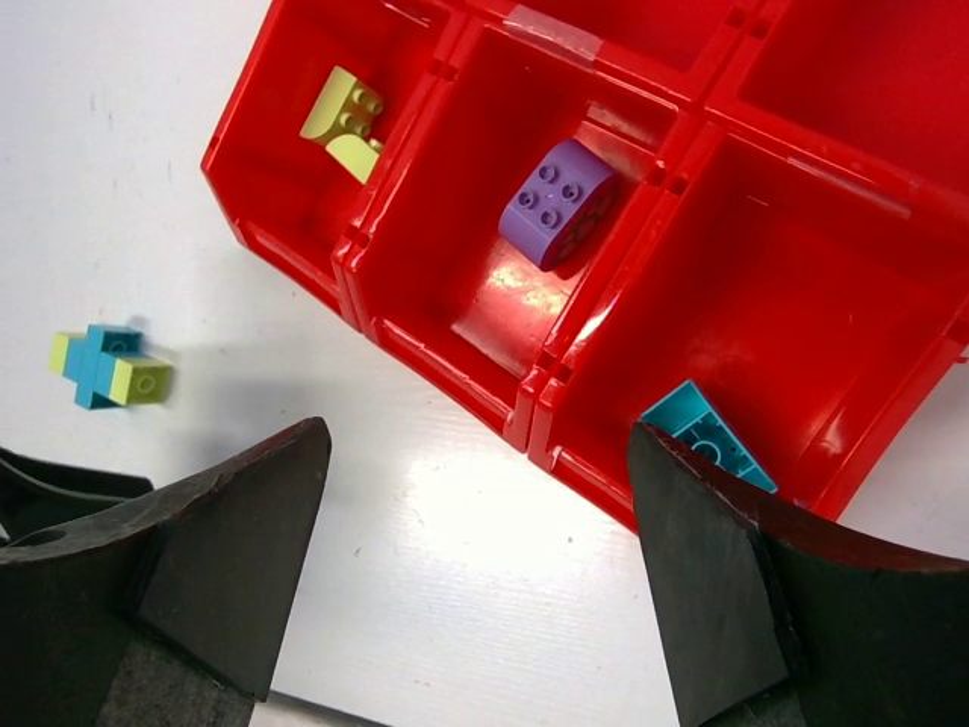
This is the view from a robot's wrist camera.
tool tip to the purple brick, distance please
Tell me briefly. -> Close to 177 millimetres.
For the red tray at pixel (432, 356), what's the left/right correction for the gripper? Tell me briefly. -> 30 millimetres to the left, more or less.
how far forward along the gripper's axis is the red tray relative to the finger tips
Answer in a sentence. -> I'd say 125 millimetres.
